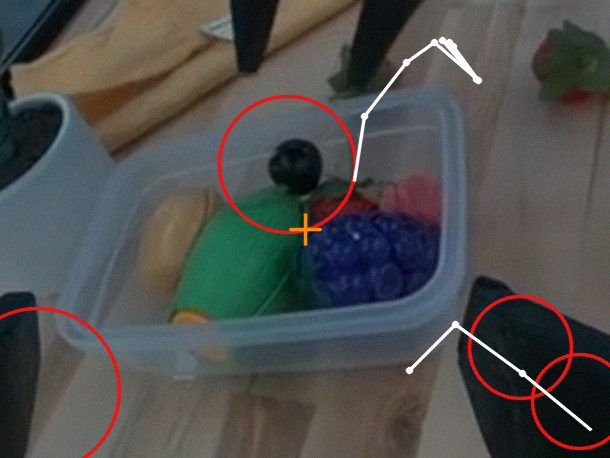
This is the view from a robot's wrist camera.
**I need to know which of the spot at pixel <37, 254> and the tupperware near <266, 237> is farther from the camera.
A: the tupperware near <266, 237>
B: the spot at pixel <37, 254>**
B

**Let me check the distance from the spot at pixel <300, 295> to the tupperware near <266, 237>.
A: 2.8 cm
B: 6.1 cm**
A

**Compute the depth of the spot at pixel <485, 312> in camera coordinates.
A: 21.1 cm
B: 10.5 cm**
B

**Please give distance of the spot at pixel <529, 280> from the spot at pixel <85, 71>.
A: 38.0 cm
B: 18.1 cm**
A

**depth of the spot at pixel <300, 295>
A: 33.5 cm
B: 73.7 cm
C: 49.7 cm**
A

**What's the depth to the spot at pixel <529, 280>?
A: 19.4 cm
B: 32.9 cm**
B

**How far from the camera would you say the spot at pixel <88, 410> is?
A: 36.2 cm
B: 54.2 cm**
A

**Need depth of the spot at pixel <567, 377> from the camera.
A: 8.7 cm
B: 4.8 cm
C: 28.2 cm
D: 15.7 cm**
A

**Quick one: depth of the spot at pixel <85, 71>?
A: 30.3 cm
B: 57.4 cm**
B

